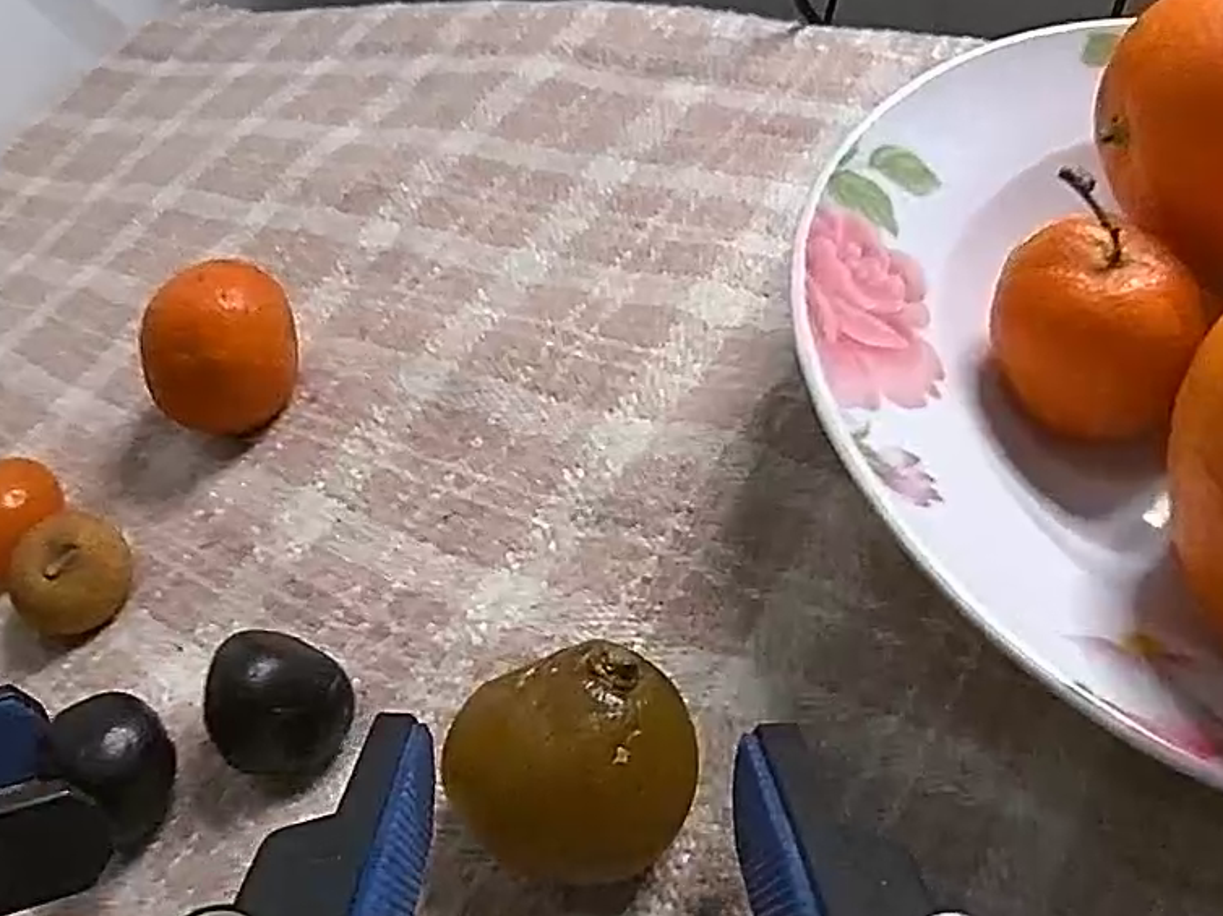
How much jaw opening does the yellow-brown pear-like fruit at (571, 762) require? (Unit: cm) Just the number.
3.4
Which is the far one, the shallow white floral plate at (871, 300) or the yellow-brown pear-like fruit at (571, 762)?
shallow white floral plate
